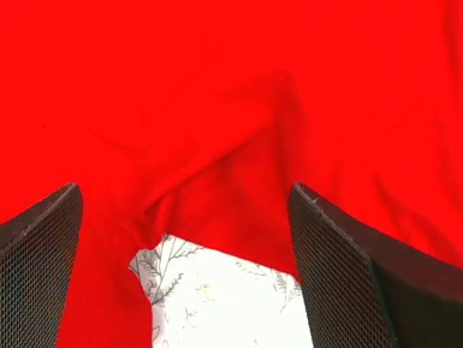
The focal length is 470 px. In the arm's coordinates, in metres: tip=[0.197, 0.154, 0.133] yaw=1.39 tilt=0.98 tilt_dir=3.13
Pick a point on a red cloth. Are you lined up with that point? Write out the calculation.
Red cloth: at (189, 29)
Spot straight below the gripper: (237, 186)
Offset right in the image ≈ -0.027 m
Offset up in the image ≈ 0.091 m
Image right, in the arm's axes = (cos(yaw), sin(yaw)) = (cos(1.39), sin(1.39)) = (0.180, 0.984)
Image up, in the arm's axes = (-sin(yaw), cos(yaw)) = (-0.984, 0.180)
Move = offset right × image right + offset up × image up = -0.027 × (0.180, 0.984) + 0.091 × (-0.984, 0.180) = (-0.094, -0.010) m
Target = tip + move = (0.197, 0.154) + (-0.094, -0.010) = (0.103, 0.144) m
Distance to move = √((-0.094)² + (-0.010)²) = 0.095 m
Lined up (within 0.02 m)? 0.095 ≥ 0.02, so no
